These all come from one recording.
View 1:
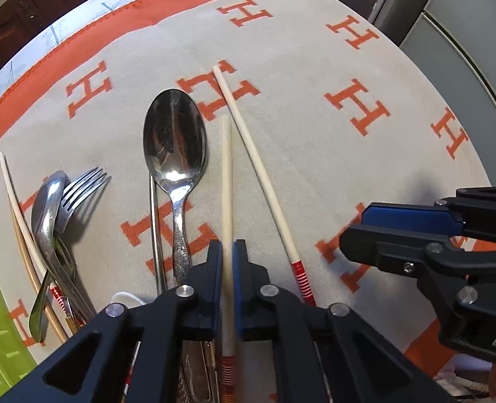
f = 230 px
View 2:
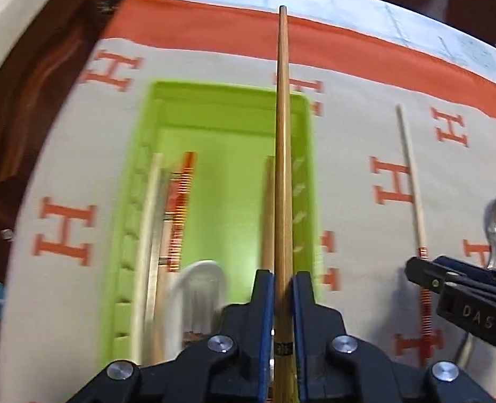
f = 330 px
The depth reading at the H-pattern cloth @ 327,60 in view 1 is 16.8 centimetres.
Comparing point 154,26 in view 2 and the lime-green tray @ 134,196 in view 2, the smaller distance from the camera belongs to the lime-green tray @ 134,196 in view 2.
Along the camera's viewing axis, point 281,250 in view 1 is 13.3 centimetres out.
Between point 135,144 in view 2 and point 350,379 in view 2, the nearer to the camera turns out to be point 350,379 in view 2.
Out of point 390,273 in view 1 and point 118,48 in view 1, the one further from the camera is point 118,48 in view 1.
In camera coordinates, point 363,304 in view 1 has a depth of 12.9 centimetres.
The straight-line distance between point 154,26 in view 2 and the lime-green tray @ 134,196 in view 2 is 20.4 centimetres.
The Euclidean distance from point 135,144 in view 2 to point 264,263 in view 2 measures 11.5 centimetres.
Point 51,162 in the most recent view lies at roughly 22.4 centimetres from the camera.
